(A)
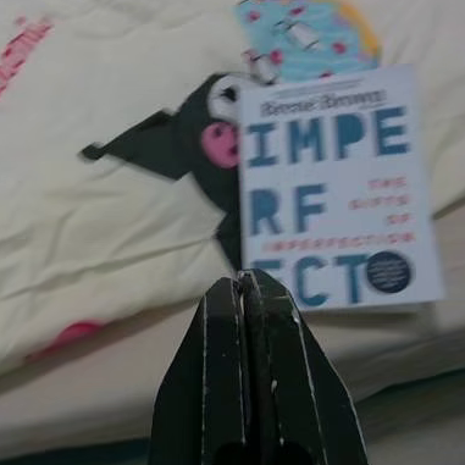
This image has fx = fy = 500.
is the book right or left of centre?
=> right
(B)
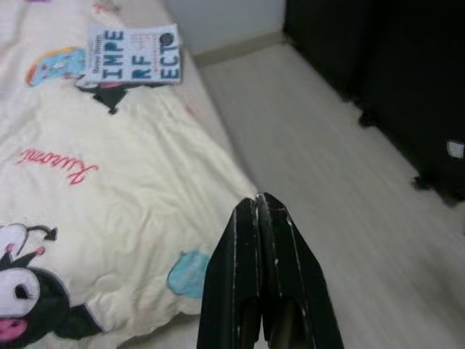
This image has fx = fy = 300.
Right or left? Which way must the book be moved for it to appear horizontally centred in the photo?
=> right
